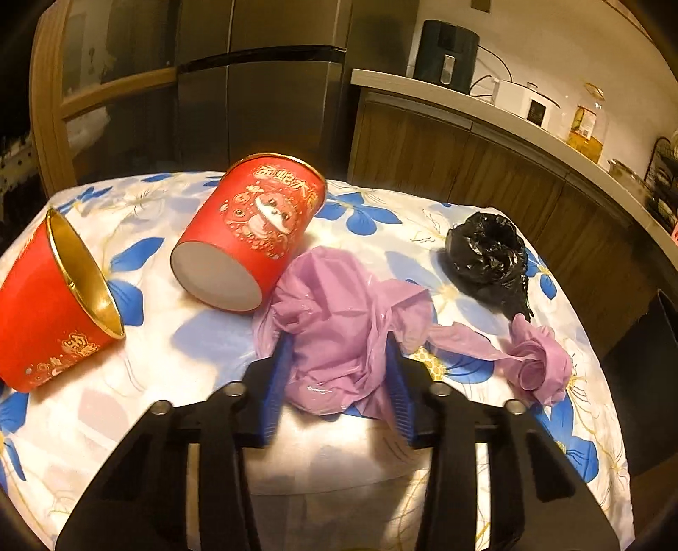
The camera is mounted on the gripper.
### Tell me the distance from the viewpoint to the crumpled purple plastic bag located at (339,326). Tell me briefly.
0.104 m or so.

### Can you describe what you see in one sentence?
My gripper is at a crumpled purple plastic bag on a table with a blue-flowered cloth, with two red paper cups, a smaller purple wad and a black plastic bag nearby, and a kitchen counter behind.

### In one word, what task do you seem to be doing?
Tidying

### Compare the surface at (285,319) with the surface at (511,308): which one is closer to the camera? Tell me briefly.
The surface at (285,319), by the look of it.

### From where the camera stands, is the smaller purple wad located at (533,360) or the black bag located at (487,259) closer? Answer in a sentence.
I'd say the smaller purple wad.

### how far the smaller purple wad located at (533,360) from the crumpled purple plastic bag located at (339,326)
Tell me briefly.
About 0.104 m, straight-line.

